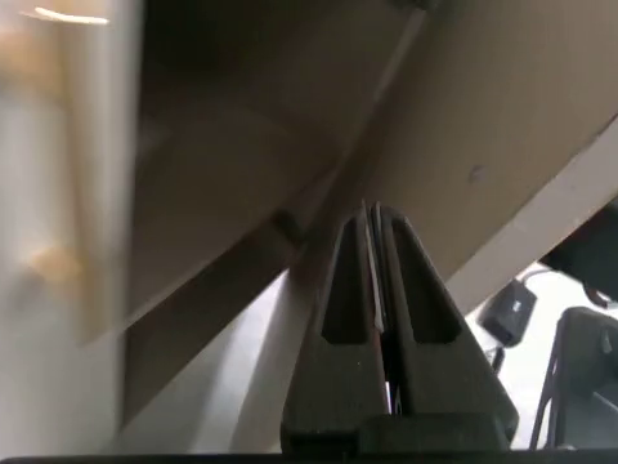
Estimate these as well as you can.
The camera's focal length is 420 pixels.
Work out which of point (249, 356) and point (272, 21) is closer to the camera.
point (272, 21)
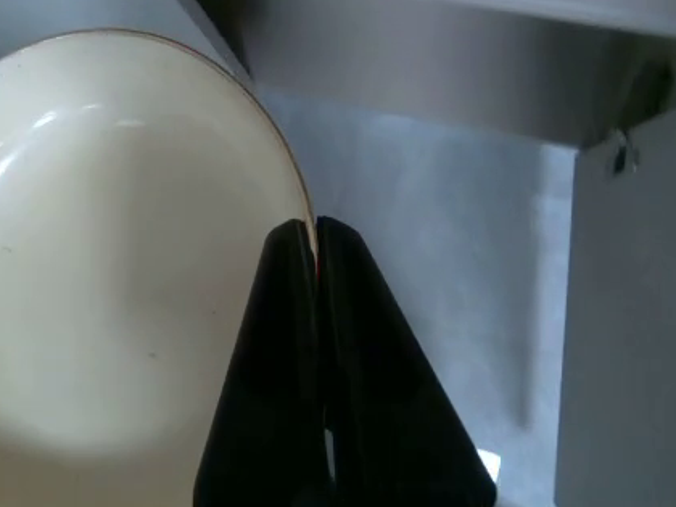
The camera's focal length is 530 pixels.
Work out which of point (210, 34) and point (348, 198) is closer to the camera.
point (210, 34)
